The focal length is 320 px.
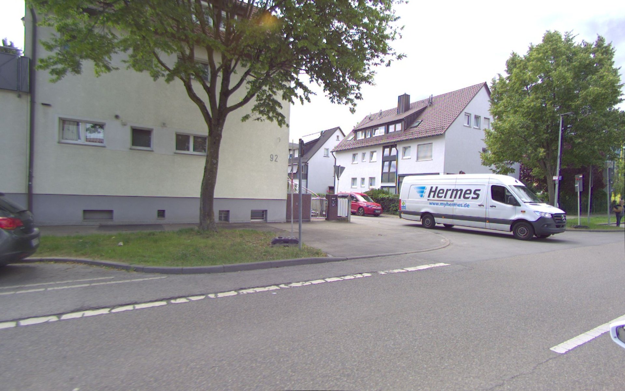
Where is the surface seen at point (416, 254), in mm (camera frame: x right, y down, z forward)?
(2671, 1420, 8402)

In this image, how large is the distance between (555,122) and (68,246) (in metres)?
24.8

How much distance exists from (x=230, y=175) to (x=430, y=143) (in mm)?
20661

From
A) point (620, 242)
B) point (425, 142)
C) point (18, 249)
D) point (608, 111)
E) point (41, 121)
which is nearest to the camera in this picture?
point (18, 249)

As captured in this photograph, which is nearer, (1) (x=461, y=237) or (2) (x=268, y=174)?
(1) (x=461, y=237)

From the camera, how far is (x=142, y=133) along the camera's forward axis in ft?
44.3

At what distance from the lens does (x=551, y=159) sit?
20.4 metres

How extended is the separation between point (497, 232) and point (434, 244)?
5844 millimetres

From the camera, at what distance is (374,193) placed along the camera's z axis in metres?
27.9

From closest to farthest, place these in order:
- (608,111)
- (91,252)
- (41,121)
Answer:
(91,252)
(41,121)
(608,111)

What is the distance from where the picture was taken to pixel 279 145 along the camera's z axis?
14.6m

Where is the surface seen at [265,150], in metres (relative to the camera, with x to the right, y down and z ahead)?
(-2.21, -2.01, 14.22)

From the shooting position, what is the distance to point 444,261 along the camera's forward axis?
7.50m

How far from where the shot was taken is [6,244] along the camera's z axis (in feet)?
17.3

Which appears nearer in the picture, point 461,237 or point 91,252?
point 91,252

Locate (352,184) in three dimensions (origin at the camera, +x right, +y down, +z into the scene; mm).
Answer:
(4457, -1461, 37745)

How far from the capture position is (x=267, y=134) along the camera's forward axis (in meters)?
14.3

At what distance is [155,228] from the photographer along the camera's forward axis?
9.66 metres

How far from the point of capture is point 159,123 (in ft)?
39.4

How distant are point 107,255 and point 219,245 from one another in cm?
241

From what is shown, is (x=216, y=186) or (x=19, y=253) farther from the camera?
(x=216, y=186)

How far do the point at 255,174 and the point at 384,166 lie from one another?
73.6ft

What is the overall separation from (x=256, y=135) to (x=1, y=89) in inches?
323
